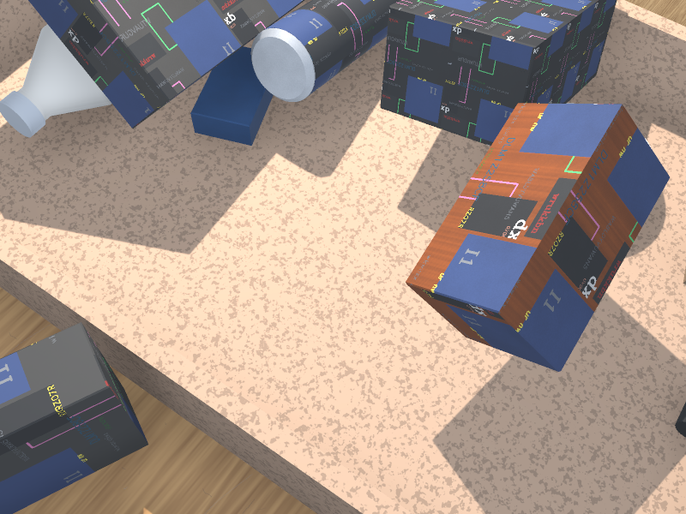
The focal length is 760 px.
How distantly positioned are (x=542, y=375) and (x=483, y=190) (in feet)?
0.434

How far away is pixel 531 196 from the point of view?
0.386 m

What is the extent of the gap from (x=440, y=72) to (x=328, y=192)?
0.124 metres

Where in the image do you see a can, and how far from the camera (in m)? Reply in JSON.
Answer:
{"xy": [316, 44], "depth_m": 0.507}

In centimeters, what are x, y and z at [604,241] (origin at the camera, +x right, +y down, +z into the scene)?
(13.5, -0.8, 39.1)

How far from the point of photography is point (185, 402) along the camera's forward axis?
411 mm

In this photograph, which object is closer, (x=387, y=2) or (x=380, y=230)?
(x=380, y=230)

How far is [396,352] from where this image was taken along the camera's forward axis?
1.560ft

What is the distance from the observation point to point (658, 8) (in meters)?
1.634

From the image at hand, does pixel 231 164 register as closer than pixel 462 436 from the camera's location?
No

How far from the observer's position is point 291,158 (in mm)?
550

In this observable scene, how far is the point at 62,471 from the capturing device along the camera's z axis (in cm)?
41.2

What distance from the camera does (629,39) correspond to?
1.783 feet

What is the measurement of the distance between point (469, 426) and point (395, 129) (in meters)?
0.230

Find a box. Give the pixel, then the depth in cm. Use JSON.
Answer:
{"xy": [231, 101], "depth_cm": 54.7}

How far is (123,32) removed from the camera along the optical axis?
0.450 metres

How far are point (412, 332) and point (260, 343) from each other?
0.097 metres

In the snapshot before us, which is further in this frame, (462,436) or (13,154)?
(13,154)

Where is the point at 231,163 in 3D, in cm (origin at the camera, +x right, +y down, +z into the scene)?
(-8.1, -6.8, 54.7)
